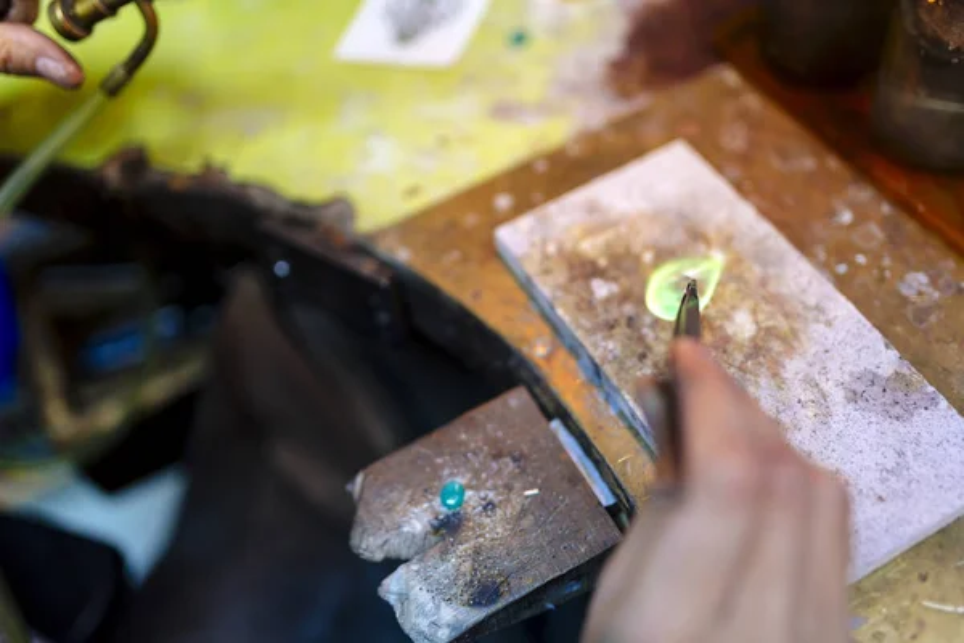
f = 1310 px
<question>Can I get the width of the metal tweezers located at 670,399?</question>
<answer>0.5 inches</answer>
<question>For this image, determine the depth of the metal tweezers located at 670,399.</question>
<answer>18.8 inches</answer>
